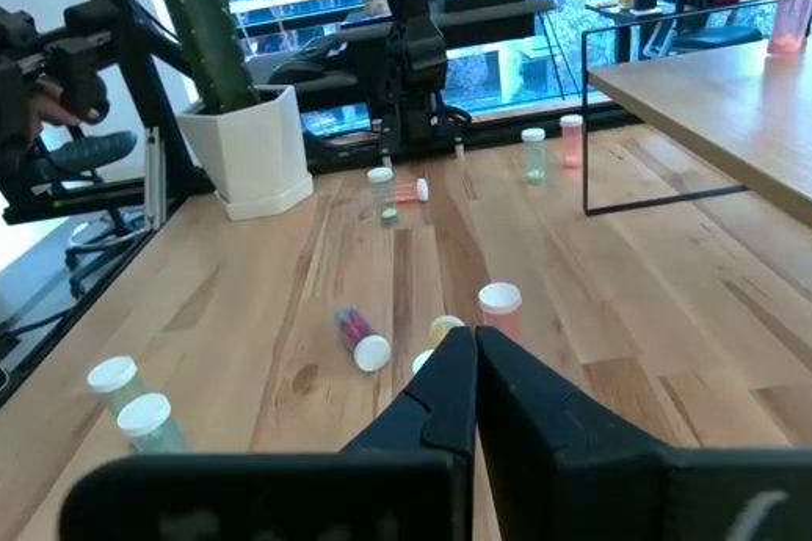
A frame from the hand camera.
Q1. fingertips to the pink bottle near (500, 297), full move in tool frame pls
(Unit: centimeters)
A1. Shift 3.3 centimeters to the right, 8.2 centimeters down and 20.3 centimeters forward.

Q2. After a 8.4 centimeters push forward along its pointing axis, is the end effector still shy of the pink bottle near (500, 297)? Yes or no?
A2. yes

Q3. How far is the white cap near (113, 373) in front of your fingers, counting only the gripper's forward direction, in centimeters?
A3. Approximately 17.2 centimeters.

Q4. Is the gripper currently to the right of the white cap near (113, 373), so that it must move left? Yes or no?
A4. yes

